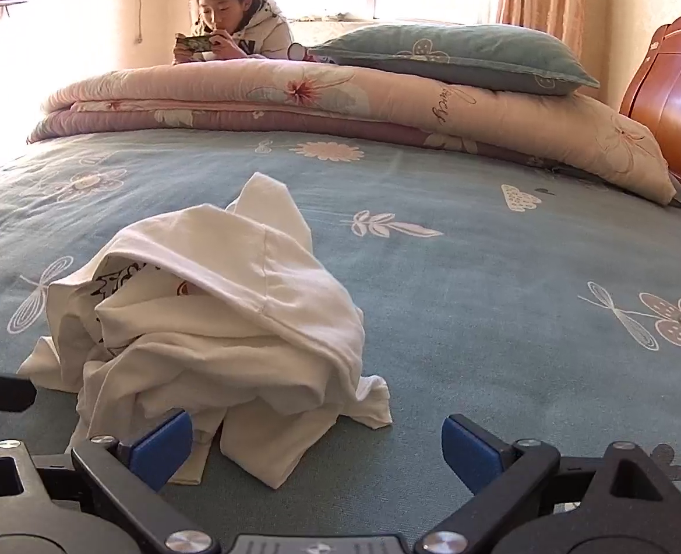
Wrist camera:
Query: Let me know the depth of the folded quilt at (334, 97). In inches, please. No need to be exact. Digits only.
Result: 37
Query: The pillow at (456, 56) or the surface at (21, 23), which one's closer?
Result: pillow at (456, 56)
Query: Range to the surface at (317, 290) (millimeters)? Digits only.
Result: 235
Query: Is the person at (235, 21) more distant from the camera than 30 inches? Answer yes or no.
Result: yes
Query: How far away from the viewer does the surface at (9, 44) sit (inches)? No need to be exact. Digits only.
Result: 53
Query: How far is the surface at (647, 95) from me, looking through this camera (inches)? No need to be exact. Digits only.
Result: 45
